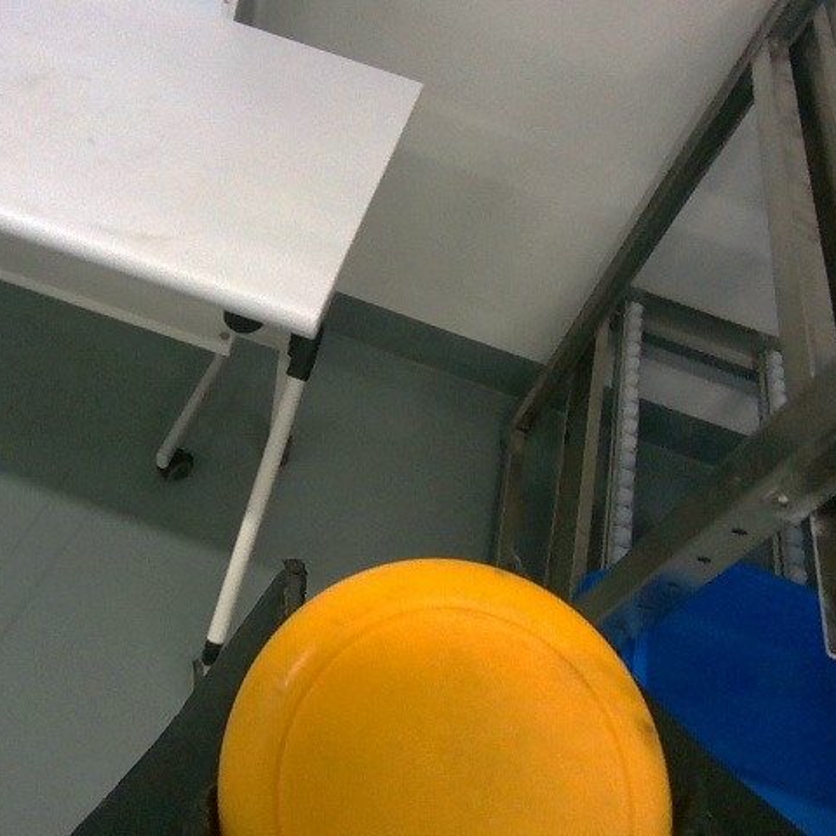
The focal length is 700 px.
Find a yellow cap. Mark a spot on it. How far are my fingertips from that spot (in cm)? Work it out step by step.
Where the fingertips would meet: pixel (399, 596), depth ≈ 10.1 cm
Yellow cap: pixel (436, 697), depth ≈ 6.4 cm
Ahead = object depth − fingertip depth = 6.4 − 10.1 = -3.7 cm
Right of the fingertips ≈ 0.0 cm
Down from the fingertips ≈ 0.1 cm
Total distance = √(ahead² + right² + down²) = √((-3.7)² + 0.0² + 0.1²) = 3.7 cm
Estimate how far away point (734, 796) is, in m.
0.06
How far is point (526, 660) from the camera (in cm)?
6.4
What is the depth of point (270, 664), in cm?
6.5
